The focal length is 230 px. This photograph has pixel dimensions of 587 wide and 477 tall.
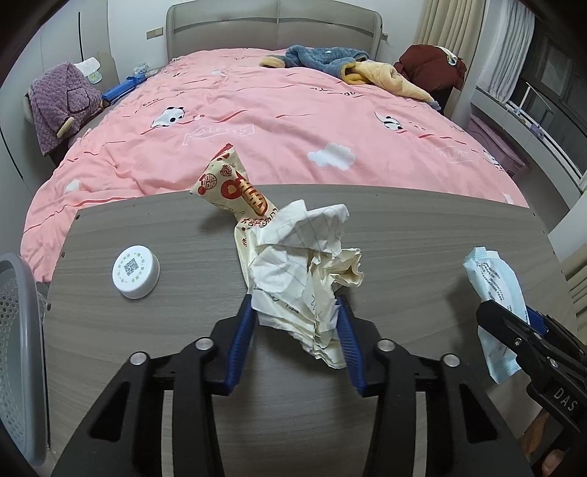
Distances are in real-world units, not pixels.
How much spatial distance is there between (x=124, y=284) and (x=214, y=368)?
108 millimetres

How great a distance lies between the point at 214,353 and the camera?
0.072 meters

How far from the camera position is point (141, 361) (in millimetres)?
60

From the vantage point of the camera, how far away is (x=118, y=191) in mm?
290

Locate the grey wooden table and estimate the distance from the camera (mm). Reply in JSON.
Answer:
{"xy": [165, 330], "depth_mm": 123}

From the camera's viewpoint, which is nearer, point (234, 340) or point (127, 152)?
point (234, 340)

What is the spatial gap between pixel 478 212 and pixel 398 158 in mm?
195

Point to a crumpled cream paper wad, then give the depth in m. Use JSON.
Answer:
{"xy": [304, 279], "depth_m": 0.108}

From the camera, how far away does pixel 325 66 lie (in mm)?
740

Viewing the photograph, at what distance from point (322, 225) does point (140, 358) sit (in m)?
0.099

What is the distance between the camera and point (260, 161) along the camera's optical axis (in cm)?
33.7

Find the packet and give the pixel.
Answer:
(491, 290)

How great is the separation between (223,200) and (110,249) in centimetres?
11.5

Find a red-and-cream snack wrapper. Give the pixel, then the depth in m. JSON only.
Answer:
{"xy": [231, 187], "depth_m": 0.147}

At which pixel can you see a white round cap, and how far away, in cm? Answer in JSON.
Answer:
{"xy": [136, 272], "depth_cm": 12.9}

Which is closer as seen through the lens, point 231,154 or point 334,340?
point 334,340

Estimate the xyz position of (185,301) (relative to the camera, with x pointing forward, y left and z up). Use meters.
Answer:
(0.135, 0.073, -0.034)

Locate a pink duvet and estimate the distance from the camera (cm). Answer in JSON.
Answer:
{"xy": [275, 120], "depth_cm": 38.9}

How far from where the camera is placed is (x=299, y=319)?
0.345 ft

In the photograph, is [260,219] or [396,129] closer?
[260,219]

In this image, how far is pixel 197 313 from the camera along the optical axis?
132mm

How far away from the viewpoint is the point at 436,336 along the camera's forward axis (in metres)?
0.136

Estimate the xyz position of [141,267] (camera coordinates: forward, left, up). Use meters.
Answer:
(0.131, 0.107, -0.012)
